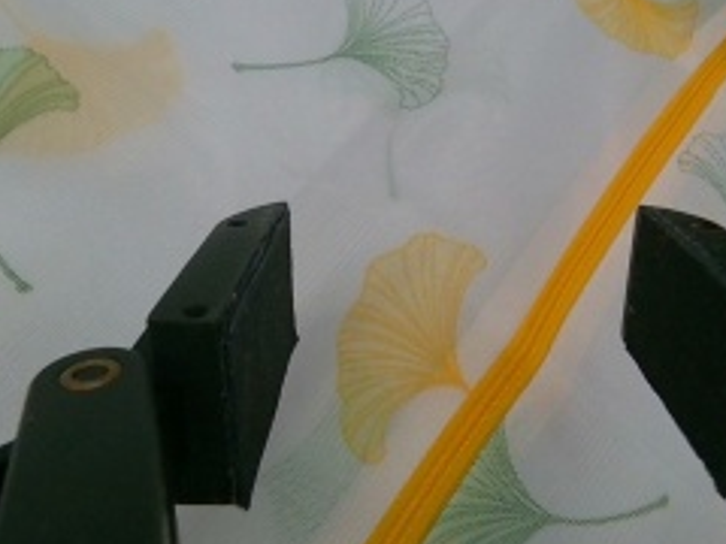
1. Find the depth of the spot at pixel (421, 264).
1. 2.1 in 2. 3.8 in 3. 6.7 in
3
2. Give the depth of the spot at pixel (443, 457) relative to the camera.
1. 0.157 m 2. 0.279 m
1
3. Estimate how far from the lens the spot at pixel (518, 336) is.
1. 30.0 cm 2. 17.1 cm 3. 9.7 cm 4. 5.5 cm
2
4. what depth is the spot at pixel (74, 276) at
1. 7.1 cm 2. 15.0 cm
2
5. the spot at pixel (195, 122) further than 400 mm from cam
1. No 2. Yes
1
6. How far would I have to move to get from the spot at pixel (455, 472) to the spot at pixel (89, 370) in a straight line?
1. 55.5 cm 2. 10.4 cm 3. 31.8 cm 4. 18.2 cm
2
